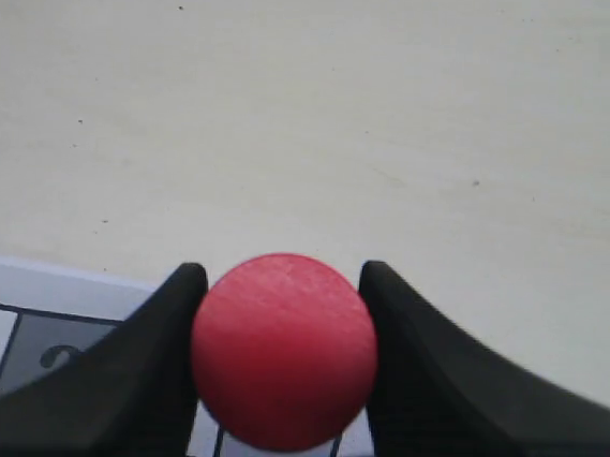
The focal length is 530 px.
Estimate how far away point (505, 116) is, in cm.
26.4
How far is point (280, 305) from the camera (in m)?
0.096
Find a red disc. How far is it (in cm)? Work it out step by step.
Pixel: (284, 339)
Endpoints: (192, 352), (376, 352)
Size in the image = 376 − 192 = 184 px
Real size ≈ 3.3 cm
Depth = focal length × real size ÷ size in the image = 530 × 3.3 ÷ 184 = 9.5 cm
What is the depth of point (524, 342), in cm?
21.8
